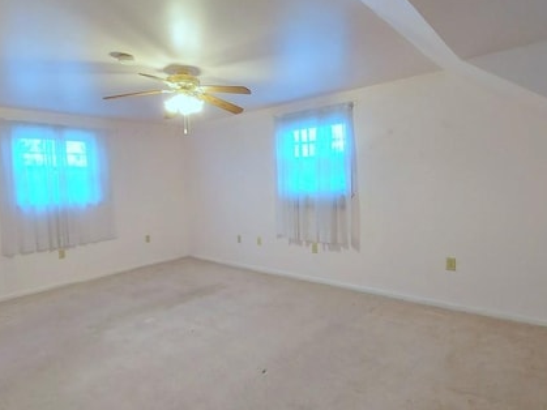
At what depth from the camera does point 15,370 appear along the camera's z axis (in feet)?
7.84

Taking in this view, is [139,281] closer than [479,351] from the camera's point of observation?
No

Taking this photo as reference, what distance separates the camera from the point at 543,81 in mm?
1744

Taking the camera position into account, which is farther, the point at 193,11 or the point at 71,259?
the point at 71,259

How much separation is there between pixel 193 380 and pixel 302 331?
0.98 metres

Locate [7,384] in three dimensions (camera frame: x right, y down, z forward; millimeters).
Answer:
(-1603, 1078, 2220)

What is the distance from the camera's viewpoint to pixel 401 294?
11.8 feet

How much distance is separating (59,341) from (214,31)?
2.51 metres

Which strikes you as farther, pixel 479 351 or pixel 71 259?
pixel 71 259

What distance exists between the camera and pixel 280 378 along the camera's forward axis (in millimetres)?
2243

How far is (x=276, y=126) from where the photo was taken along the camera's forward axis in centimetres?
431

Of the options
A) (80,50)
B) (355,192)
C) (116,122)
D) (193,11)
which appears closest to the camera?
(193,11)

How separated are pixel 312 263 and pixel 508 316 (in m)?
1.92

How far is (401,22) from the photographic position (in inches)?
76.9

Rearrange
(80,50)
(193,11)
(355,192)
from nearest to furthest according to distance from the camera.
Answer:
(193,11), (80,50), (355,192)

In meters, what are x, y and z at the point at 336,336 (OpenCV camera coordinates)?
(0.47, 0.98, 2.81)

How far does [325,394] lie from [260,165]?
308 cm

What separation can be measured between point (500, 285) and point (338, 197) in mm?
1615

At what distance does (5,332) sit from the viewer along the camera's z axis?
118 inches

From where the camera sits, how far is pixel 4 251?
388cm

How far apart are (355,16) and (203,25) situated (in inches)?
32.2

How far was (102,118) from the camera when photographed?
4.65 meters

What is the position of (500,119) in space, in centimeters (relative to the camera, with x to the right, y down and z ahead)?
(178, -67, 293)
